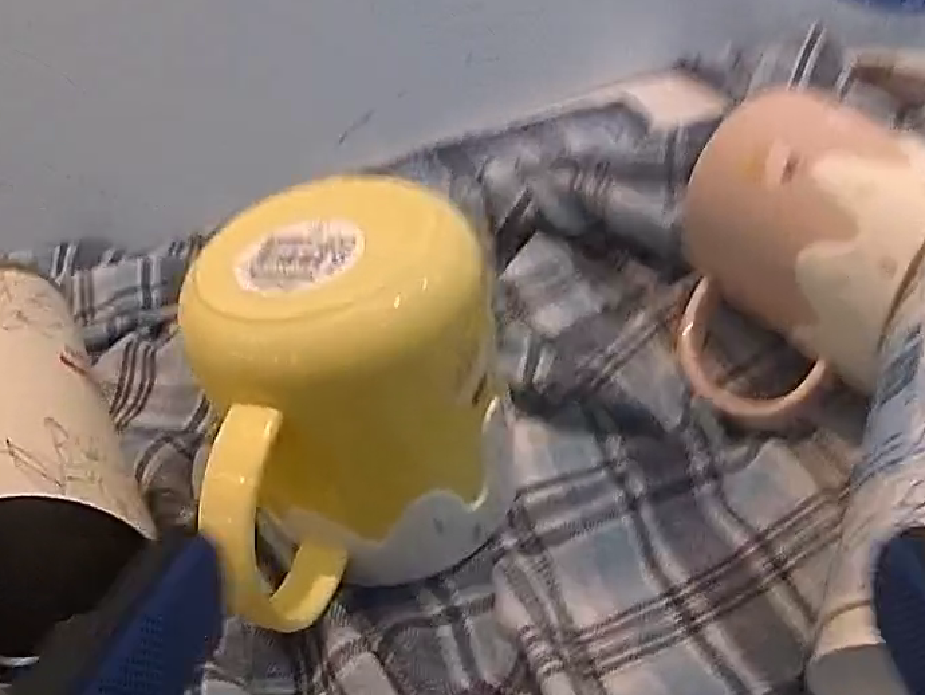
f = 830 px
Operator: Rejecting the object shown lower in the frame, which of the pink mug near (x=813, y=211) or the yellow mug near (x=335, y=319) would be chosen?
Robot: the pink mug
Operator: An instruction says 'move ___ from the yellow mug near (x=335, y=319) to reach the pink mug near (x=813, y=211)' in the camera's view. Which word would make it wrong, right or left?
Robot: left
